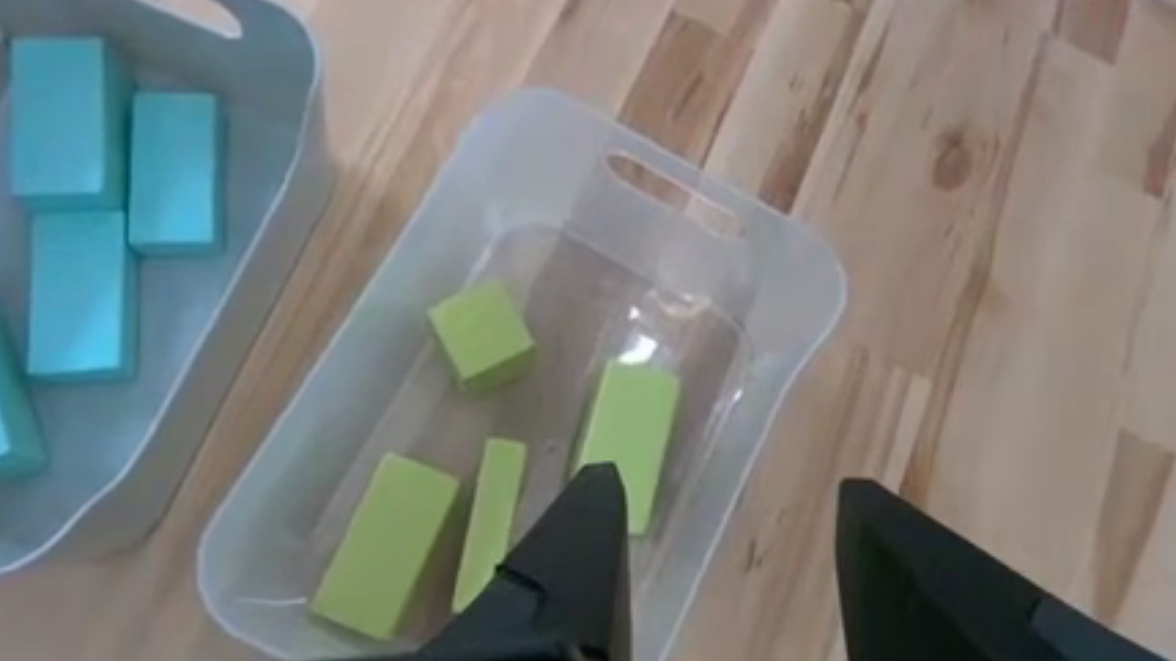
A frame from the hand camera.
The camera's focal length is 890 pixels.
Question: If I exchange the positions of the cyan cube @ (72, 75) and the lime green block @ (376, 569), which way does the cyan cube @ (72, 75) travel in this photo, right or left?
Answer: right

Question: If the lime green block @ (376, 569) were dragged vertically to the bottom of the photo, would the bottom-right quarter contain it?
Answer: no

